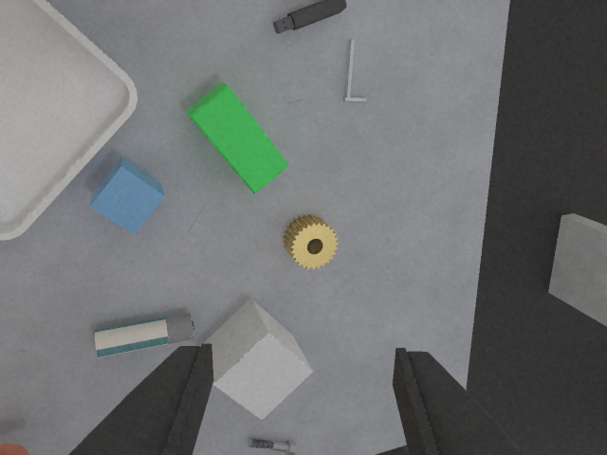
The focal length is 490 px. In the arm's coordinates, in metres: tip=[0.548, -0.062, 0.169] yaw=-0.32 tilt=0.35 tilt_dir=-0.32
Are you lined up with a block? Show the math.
Block: at (237, 136)
Spot straight below the gripper: (183, 152)
Offset right in the picture ≈ 0.033 m
Offset up in the picture ≈ 0.015 m
Picture right, in the arm's axes = (cos(yaw), sin(yaw)) = (cos(-0.32), sin(-0.32)) = (0.949, -0.315)
Picture up, in the arm's axes = (-sin(yaw), cos(yaw)) = (0.315, 0.949)
Move = offset right × picture right + offset up × picture up = 0.033 × (0.949, -0.315) + 0.015 × (0.315, 0.949) = (0.036, 0.004) m
New position = tip + move = (0.548, -0.062) + (0.036, 0.004) = (0.584, -0.058) m
Length of the move = √(0.036² + 0.004²) = 0.036 m
Lined up (within 0.02 m)? 0.036 ≥ 0.02, so no
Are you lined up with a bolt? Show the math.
Bolt: at (273, 445)
Spot straight below the gripper: (183, 152)
Offset right in the picture ≈ 0.062 m
Offset up in the picture ≈ -0.276 m
Picture right, in the arm's axes = (cos(yaw), sin(yaw)) = (cos(-0.32), sin(-0.32)) = (0.949, -0.315)
Picture up, in the arm's axes = (-sin(yaw), cos(yaw)) = (0.315, 0.949)
Move = offset right × picture right + offset up × picture up = 0.062 × (0.949, -0.315) + (-0.276) × (0.315, 0.949) = (-0.028, -0.281) m
New position = tip + move = (0.548, -0.062) + (-0.028, -0.281) = (0.520, -0.343) m
Length of the move = √((-0.028)² + (-0.281)²) = 0.282 m
Lined up (within 0.02 m)? 0.282 ≥ 0.02, so no
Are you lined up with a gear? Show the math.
Gear: at (316, 247)
Spot straight below the gripper: (183, 152)
Offset right in the picture ≈ 0.097 m
Offset up in the picture ≈ -0.080 m
Picture right, in the arm's axes = (cos(yaw), sin(yaw)) = (cos(-0.32), sin(-0.32)) = (0.949, -0.315)
Picture up, in the arm's axes = (-sin(yaw), cos(yaw)) = (0.315, 0.949)
Move = offset right × picture right + offset up × picture up = 0.097 × (0.949, -0.315) + (-0.080) × (0.315, 0.949) = (0.067, -0.106) m
New position = tip + move = (0.548, -0.062) + (0.067, -0.106) = (0.615, -0.168) m
Length of the move = √(0.067² + (-0.106)²) = 0.125 m
Lined up (within 0.02 m)? 0.125 ≥ 0.02, so no
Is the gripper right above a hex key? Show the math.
Hex key: at (348, 79)
Spot straight below the gripper: (183, 152)
Offset right in the picture ≈ 0.123 m
Offset up in the picture ≈ 0.050 m
Picture right, in the arm's axes = (cos(yaw), sin(yaw)) = (cos(-0.32), sin(-0.32)) = (0.949, -0.315)
Picture up, in the arm's axes = (-sin(yaw), cos(yaw)) = (0.315, 0.949)
Move = offset right × picture right + offset up × picture up = 0.123 × (0.949, -0.315) + 0.050 × (0.315, 0.949) = (0.132, 0.009) m
New position = tip + move = (0.548, -0.062) + (0.132, 0.009) = (0.680, -0.053) m
Length of the move = √(0.132² + 0.009²) = 0.132 m
Lined up (within 0.02 m)? 0.132 ≥ 0.02, so no
